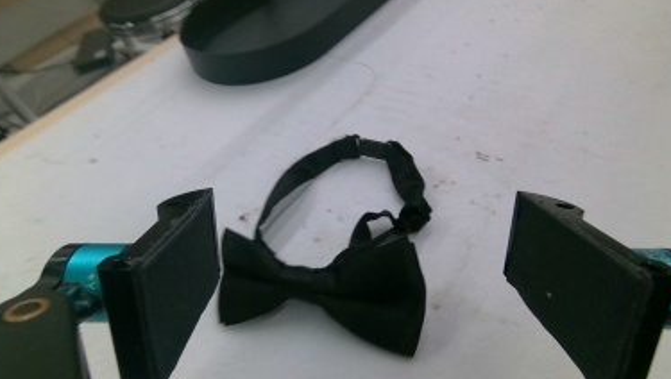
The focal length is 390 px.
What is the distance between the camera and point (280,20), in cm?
Estimated at 40.4 centimeters.
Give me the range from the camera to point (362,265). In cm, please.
Point (362,265) sits about 16.5 centimeters away.
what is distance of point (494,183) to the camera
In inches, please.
Close to 8.6 inches.
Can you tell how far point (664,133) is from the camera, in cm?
I'd estimate 22.1 centimeters.
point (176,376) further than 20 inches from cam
no
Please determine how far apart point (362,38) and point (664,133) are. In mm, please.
232 millimeters
